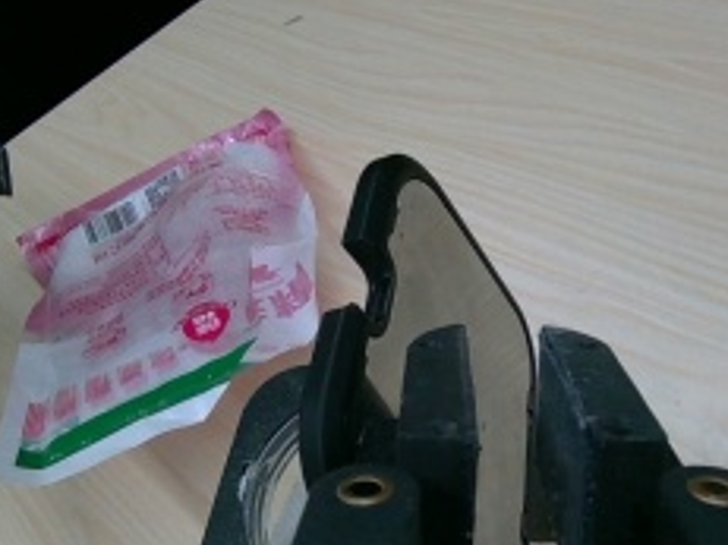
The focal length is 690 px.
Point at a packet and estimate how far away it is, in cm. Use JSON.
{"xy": [171, 266], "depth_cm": 31.3}
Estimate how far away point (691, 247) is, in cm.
29.3
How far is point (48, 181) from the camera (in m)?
0.438
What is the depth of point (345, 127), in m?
0.399
